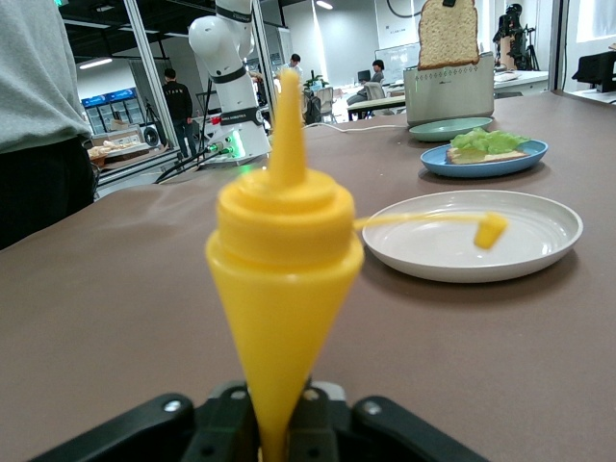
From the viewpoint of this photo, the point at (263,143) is 1.140 m away.
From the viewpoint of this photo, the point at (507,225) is 0.377 m away.
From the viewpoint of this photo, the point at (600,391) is 0.195 m away.
